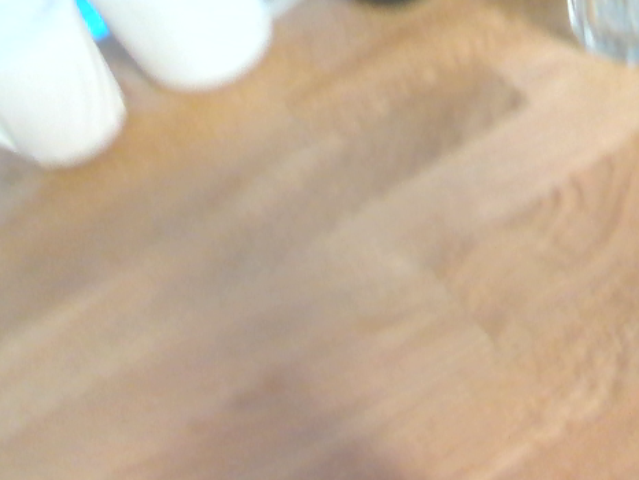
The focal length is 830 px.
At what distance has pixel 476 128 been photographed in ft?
1.311

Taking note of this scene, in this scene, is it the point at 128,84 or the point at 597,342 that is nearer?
the point at 597,342

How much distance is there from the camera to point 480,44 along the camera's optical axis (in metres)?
0.429

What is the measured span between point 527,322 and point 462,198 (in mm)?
71

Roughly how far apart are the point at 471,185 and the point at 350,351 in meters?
0.098

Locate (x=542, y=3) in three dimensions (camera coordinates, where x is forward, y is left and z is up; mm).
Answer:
(434, -117, 124)

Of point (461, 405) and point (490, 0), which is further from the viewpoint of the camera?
point (490, 0)

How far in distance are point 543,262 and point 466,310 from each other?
3.9 centimetres

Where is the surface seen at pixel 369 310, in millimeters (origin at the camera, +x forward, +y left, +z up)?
(357, -22, -31)

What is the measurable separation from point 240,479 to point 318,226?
0.121 m

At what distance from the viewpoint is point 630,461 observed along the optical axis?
29.5 centimetres

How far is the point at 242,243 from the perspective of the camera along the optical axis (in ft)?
1.299

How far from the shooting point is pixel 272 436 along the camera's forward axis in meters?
0.336

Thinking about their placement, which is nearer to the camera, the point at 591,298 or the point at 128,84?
the point at 591,298

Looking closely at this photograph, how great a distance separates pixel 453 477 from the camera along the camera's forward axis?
0.308 meters

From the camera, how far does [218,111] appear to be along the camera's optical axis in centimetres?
44.9

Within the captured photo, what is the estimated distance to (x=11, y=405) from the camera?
0.377m

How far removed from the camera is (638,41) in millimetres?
389

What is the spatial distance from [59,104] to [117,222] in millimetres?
64

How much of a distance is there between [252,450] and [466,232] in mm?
132

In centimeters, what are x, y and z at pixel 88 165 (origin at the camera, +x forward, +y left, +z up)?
(45.1, 12.2, 3.9)
